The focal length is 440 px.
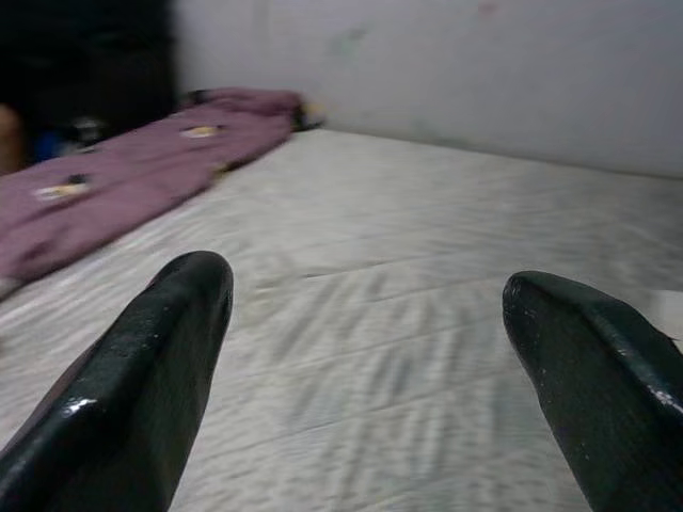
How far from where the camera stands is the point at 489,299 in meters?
0.694

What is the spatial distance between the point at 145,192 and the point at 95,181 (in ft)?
0.534

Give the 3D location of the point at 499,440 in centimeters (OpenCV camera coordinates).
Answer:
(17.3, 20.4, 47.5)

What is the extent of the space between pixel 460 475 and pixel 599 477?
0.424 metres

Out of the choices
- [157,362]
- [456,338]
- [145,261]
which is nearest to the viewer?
[157,362]

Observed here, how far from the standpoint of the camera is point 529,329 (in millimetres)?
90

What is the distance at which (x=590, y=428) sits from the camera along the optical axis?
70mm

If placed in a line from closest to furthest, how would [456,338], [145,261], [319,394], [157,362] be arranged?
1. [157,362]
2. [319,394]
3. [456,338]
4. [145,261]

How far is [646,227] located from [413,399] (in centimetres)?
73.3

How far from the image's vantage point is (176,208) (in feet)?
3.107

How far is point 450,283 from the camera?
28.70 inches

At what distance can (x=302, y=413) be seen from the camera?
1.635 ft

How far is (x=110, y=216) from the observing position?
2.817 feet

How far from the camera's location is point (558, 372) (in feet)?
0.260

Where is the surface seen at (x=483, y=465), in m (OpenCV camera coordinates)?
(0.147, 0.219, 0.449)

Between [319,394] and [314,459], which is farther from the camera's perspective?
[319,394]

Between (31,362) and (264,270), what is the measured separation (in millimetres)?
348

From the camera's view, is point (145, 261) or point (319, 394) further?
point (145, 261)

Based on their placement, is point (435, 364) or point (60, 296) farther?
point (60, 296)

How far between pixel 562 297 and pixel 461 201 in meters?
0.969

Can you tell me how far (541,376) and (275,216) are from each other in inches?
34.03

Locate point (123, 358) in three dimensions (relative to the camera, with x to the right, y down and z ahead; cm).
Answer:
(-3.1, 1.4, 6.0)

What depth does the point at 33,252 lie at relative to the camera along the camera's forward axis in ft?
2.366
